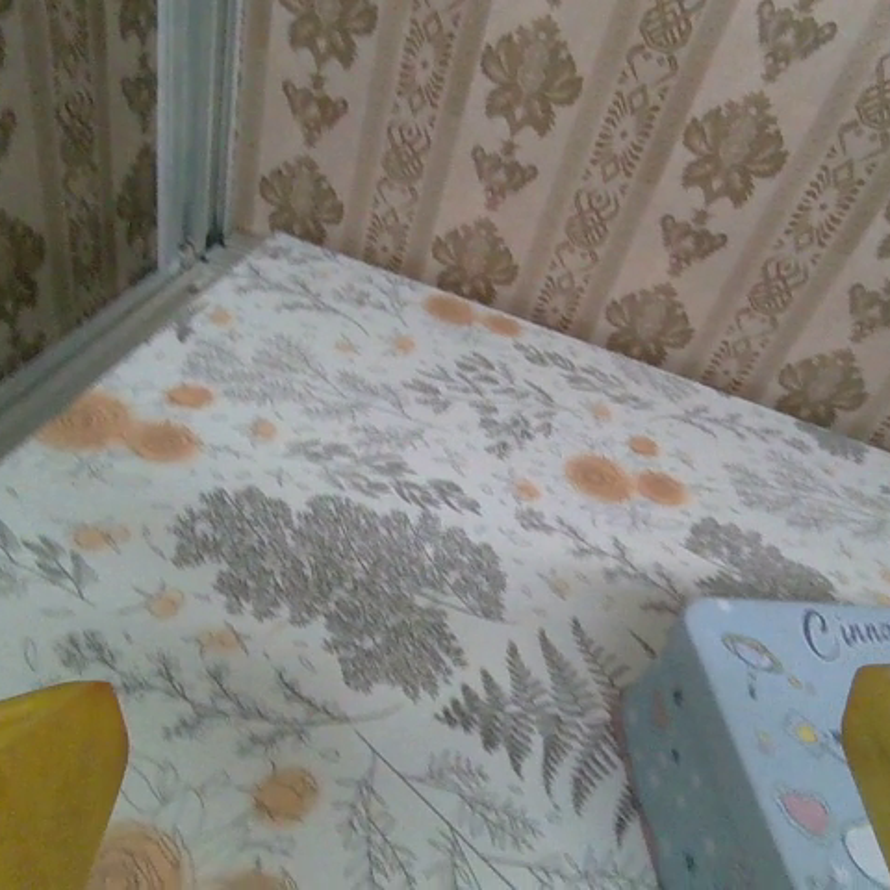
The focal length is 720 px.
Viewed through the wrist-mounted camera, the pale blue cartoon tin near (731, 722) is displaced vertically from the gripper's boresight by eleven centimetres down.
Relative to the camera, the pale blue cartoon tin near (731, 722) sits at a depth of twenty-three centimetres.
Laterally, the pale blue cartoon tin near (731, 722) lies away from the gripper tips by eight centimetres right.
